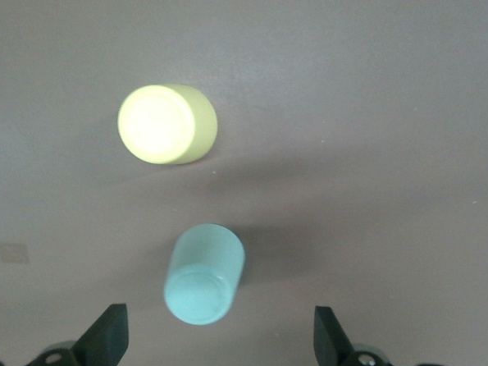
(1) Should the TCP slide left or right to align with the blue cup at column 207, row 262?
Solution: Left, judging by the image.
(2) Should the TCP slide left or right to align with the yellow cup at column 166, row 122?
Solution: Left, judging by the image.
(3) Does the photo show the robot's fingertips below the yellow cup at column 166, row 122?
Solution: Yes.
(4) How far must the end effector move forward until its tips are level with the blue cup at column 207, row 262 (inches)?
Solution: Around 4.1 inches to go.
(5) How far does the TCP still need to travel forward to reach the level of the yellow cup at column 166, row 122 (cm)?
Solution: 7.9 centimetres ahead.
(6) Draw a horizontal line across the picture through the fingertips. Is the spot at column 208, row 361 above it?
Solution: No.
